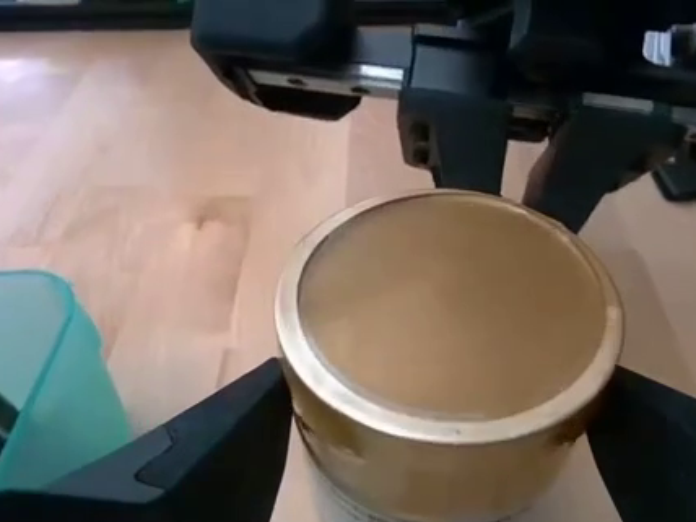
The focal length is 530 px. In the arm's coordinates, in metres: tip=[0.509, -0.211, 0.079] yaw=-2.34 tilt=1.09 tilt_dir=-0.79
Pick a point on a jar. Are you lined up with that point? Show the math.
Jar: pixel (449, 309)
Spot straight below the gripper: (433, 389)
Offset right in the picture ≈ 0.000 m
Offset up in the picture ≈ -0.001 m
Picture right, in the arm's axes = (cos(yaw), sin(yaw)) = (cos(-2.34), sin(-2.34)) = (-0.696, -0.718)
Picture up, in the arm's axes = (-sin(yaw), cos(yaw)) = (0.718, -0.696)
Move = offset right * picture right + offset up * picture up = 0.000 * (-0.696, -0.718) + (-0.001) * (0.718, -0.696) = (-0.001, 0.001) m
Target = tip + move = (0.509, -0.211) + (-0.001, 0.001) = (0.508, -0.210) m
Length of the move = sqrt((-0.001)^2 + 0.001^2) = 0.001 m
Lined up (within 0.02 m)? 0.001 < 0.02, so yes
